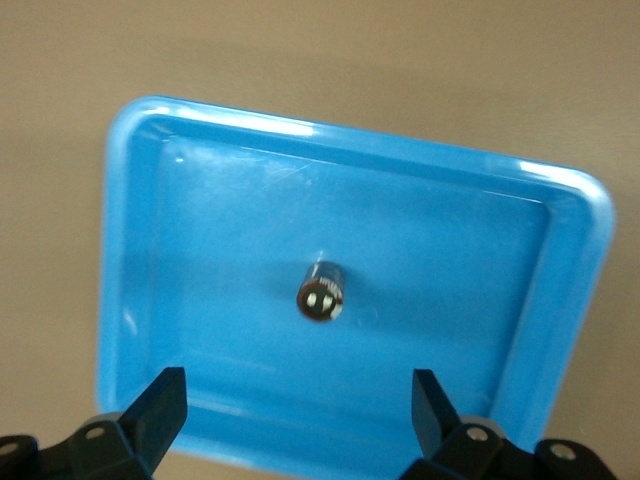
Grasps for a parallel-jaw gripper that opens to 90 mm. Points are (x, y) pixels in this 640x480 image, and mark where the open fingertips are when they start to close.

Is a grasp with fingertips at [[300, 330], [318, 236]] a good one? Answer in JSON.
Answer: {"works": true}

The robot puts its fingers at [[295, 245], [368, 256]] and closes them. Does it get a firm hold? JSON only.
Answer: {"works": false, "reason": "slips"}

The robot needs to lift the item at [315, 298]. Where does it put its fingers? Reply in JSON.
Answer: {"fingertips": [[288, 279], [358, 295]]}

